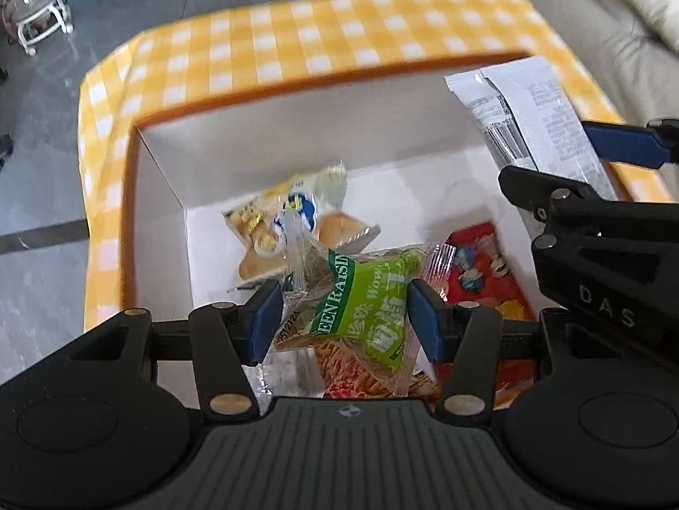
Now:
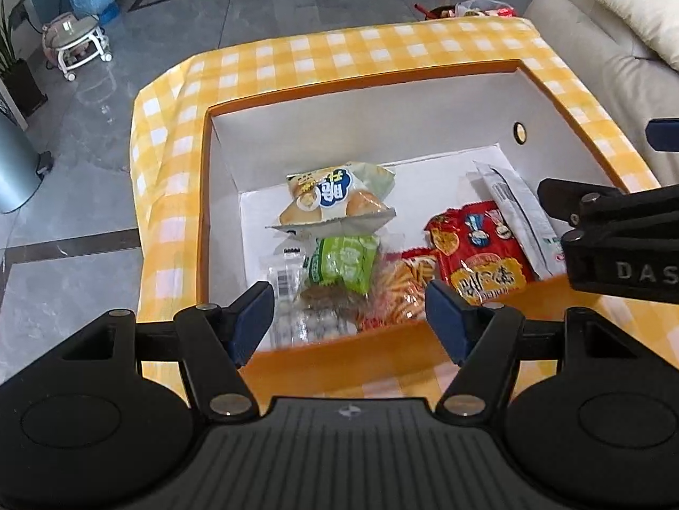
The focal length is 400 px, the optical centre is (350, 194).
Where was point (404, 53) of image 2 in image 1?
[381, 27]
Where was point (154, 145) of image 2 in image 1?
[100, 138]
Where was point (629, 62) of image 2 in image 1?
[629, 43]
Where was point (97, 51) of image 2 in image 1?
[58, 23]
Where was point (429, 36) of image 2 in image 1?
[409, 6]
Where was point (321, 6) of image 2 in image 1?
out of view
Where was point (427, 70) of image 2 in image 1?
[407, 64]
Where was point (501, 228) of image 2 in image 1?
[496, 263]
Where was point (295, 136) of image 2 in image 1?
[244, 146]
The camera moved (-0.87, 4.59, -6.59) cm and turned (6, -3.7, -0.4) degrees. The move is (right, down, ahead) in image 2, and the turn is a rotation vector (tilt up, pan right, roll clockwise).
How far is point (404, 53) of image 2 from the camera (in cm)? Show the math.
In image 1: (381, 27)
Lens distortion: too large to triangulate
Depth ≈ 55.2 cm
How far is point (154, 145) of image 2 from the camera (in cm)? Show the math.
In image 1: (100, 138)
Lens distortion: too large to triangulate
Depth ≈ 55.1 cm
